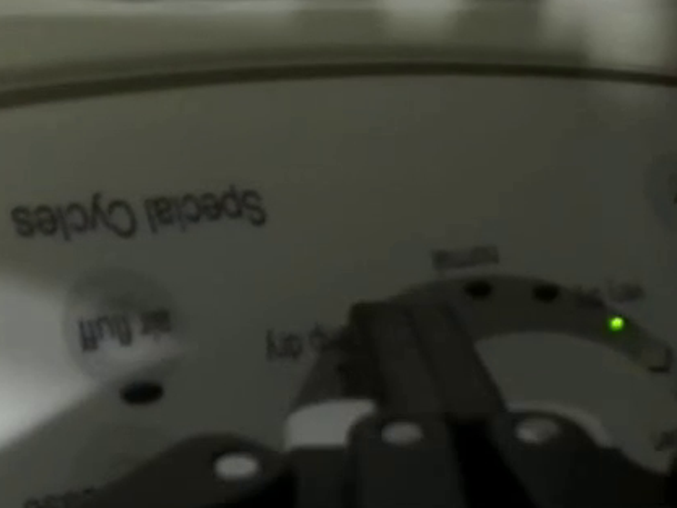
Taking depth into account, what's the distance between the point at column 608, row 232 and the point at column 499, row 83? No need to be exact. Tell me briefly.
Around 34mm.
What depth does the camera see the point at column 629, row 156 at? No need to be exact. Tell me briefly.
Around 239mm.
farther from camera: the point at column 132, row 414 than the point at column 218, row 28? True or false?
false
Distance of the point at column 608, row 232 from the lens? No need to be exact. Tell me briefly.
I'd estimate 227mm.
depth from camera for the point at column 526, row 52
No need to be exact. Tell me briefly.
About 235mm from the camera.
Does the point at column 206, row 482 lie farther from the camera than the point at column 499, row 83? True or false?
false
